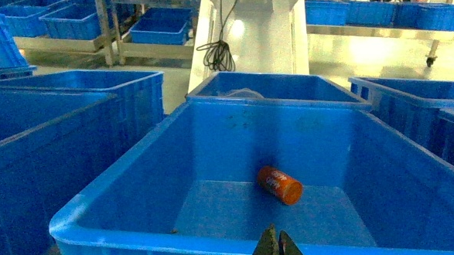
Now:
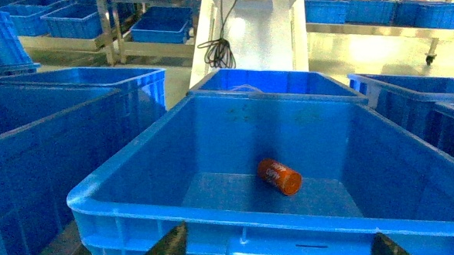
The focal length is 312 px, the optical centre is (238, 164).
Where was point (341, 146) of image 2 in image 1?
[343, 153]
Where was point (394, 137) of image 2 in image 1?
[399, 148]
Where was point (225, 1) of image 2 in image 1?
[225, 2]
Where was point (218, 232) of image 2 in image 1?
out of view
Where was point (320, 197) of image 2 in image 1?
[322, 206]
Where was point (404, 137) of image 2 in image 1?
[410, 148]
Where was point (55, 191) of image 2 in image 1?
[46, 204]
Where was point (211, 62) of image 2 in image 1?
[210, 64]
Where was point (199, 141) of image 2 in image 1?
[197, 147]
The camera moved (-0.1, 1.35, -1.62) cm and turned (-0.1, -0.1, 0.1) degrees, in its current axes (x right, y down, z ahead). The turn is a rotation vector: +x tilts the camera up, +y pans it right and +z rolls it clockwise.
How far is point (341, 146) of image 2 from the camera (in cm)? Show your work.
Match in image 1: (343, 153)
Lens distortion: small
Without the rotation = (343, 153) rotated by (0.1, 0.1, -0.1) degrees = (344, 152)
Parallax in y = 152 - 146 = 6 px, too small to triangulate
Depth by eye ≈ 59.4 cm
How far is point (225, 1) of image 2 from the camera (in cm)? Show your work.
Match in image 1: (225, 2)
Lens distortion: small
Without the rotation = (225, 2) rotated by (0.1, 0.1, -0.1) degrees = (225, 1)
Parallax in x = 225 - 225 = 0 px, too small to triangulate
Depth by eye ≈ 117.5 cm
